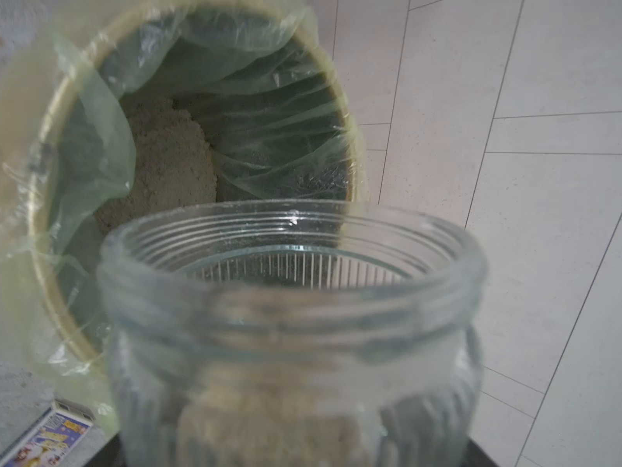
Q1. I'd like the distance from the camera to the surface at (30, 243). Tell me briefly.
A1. The depth is 9.3 centimetres.

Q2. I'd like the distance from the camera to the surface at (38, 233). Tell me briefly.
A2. The depth is 9.4 centimetres.

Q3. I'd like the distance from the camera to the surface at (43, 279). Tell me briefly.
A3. The depth is 10.0 centimetres.

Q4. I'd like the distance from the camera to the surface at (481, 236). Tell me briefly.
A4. The depth is 38.7 centimetres.

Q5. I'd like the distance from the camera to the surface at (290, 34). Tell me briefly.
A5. The depth is 19.7 centimetres.

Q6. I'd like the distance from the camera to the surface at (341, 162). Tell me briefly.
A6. The depth is 24.1 centimetres.

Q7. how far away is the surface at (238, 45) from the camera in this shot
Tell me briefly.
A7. I'd say 18.0 centimetres.

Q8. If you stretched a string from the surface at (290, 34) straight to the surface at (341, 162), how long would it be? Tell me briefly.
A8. About 9.8 centimetres, straight-line.

